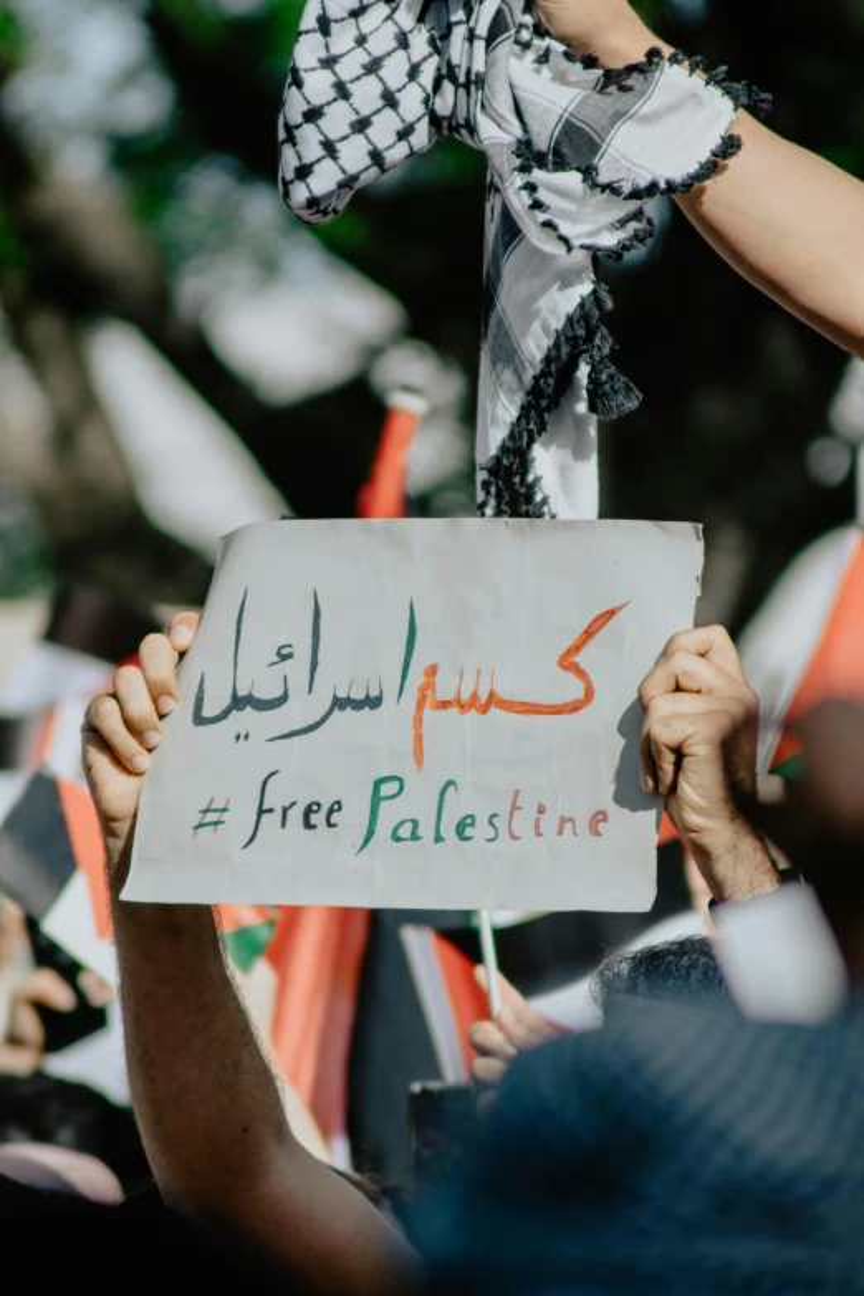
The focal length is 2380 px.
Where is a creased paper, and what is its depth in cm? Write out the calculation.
Position in the image: (417, 717)
Opposite edges: (144, 796), (691, 623)
Span in pixels = sqrt((691 - 144)^2 + (796 - 623)^2) = 574 px
Actual span ≈ 36.0 cm
Depth = focal length * actual span / span in pixels = 2380 * 36.0 / 574 = 149.3 cm
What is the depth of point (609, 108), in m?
1.51
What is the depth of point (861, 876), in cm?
115.7
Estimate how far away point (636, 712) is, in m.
1.46
